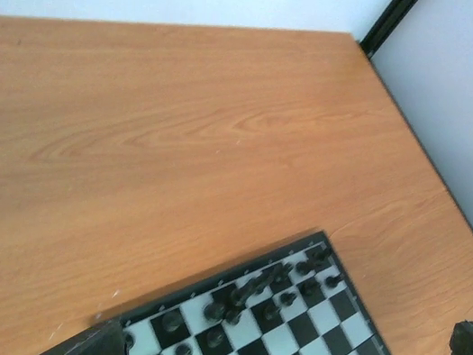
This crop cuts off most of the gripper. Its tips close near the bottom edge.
How far away from the fingertips is the board at 322,345, in metres? -> 0.316 m
does the tool need to go right to center on the black pawn at 183,351
Reply YES or NO. -> NO
How far must the jaws travel forward to reach the level of the black pawn at 183,351, in metres? -> 0.168 m
